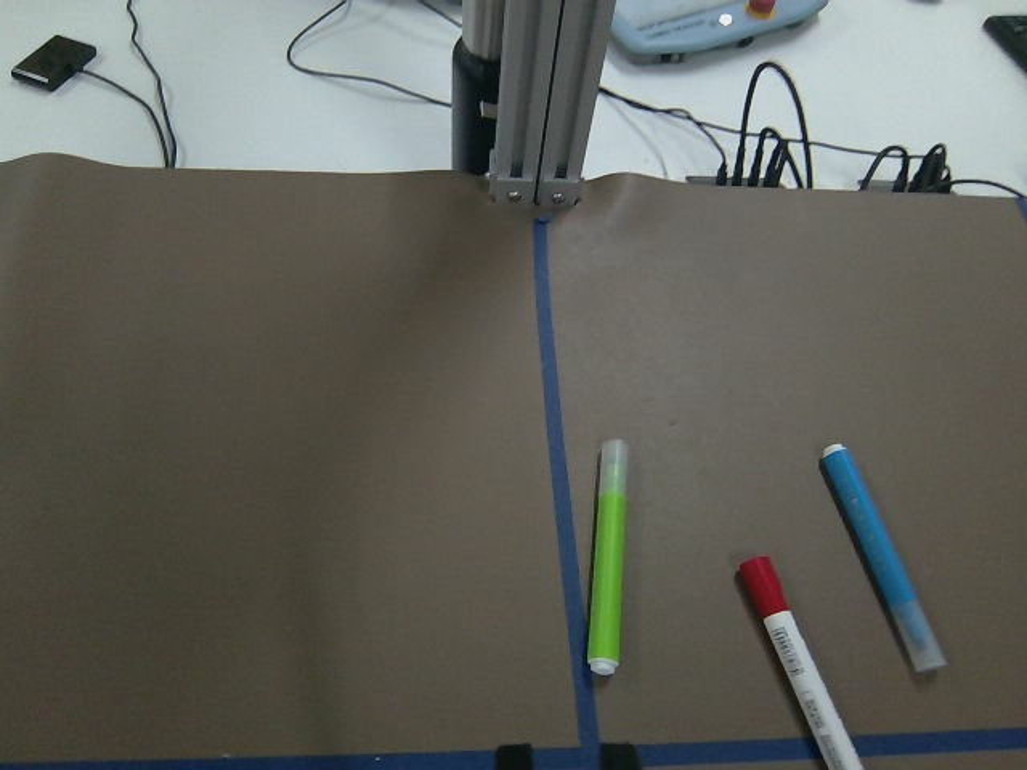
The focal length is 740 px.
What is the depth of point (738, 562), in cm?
42.0
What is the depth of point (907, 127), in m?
0.81
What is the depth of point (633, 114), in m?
0.78
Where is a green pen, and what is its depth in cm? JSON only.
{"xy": [612, 509], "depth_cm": 41.9}
